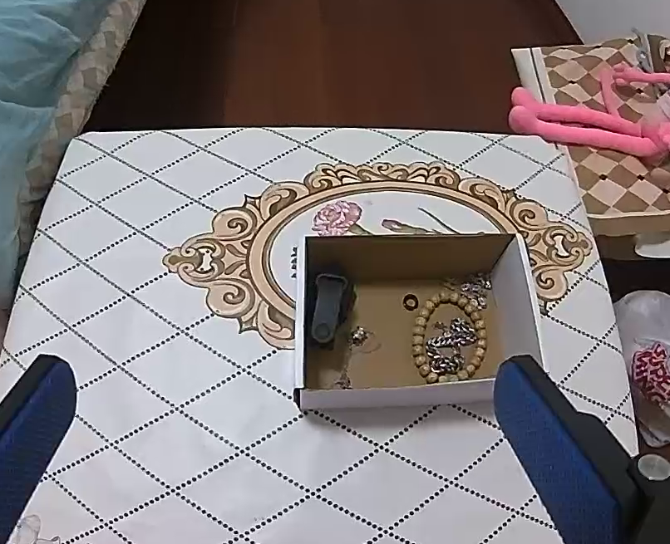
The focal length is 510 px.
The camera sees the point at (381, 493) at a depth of 37 centimeters.
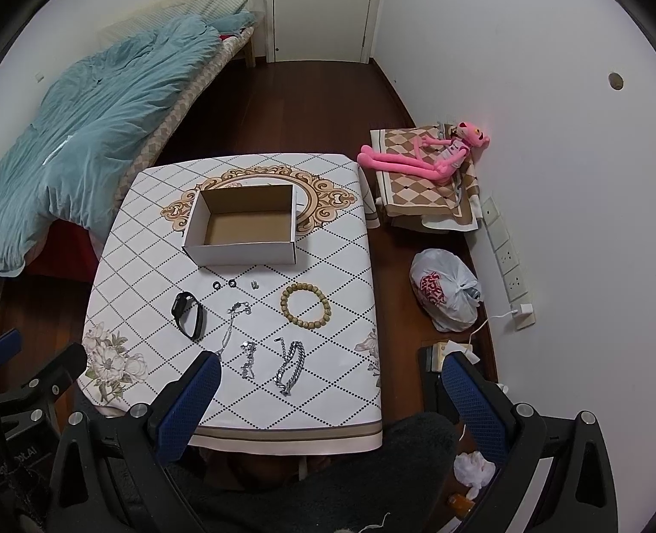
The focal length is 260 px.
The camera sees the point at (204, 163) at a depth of 55 centimeters.
